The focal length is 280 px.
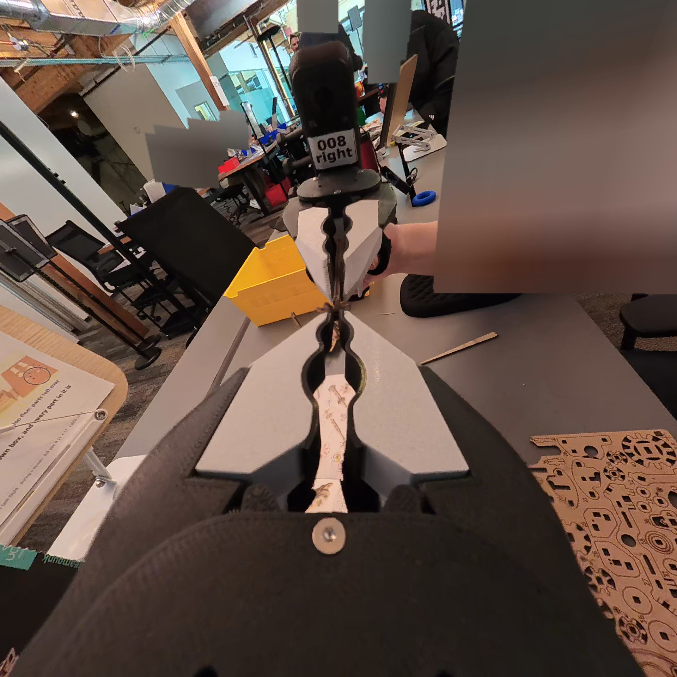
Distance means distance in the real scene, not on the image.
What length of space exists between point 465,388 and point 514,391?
0.167 feet

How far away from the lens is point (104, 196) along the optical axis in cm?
482.1

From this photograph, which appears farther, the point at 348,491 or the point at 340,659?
the point at 348,491

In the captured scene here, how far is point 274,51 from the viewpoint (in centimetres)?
468.7

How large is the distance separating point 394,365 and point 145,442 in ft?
1.89

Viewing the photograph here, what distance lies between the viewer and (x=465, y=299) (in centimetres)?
42.0

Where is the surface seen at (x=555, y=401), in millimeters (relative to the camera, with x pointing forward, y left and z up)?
(291, -222, -65)

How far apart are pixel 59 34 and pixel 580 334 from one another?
7.00m

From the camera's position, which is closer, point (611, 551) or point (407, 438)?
point (407, 438)

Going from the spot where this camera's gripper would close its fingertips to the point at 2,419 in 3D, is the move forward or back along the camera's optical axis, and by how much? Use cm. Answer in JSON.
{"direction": "forward", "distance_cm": 15.0}

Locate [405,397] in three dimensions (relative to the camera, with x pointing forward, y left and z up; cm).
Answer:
(8.3, -2.0, -1.7)

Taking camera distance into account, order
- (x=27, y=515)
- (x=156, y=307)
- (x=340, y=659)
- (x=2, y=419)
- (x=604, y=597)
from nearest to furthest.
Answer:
(x=340, y=659)
(x=604, y=597)
(x=27, y=515)
(x=2, y=419)
(x=156, y=307)

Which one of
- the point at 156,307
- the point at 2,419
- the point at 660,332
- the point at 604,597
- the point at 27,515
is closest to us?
the point at 604,597

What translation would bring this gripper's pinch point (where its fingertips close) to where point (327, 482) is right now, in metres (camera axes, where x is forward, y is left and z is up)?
(0.167, 0.012, -0.176)

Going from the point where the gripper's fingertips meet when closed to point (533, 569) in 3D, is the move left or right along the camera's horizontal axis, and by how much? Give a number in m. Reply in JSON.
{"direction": "right", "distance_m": 0.034}

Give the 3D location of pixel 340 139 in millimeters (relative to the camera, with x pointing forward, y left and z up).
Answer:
(236, -1, 165)

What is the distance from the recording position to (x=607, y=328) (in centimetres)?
106.7

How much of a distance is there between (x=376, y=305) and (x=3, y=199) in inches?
220.40

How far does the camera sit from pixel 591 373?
0.971ft

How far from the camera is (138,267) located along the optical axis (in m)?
1.80

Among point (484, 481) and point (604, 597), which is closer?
point (484, 481)

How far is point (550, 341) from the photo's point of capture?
34.0 centimetres

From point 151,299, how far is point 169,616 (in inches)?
105.87

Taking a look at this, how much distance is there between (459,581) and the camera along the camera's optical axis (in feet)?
0.15

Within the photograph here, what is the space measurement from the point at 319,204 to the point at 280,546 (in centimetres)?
23.4

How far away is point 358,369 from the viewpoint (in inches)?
3.85

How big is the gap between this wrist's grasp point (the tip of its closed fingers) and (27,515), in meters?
0.38
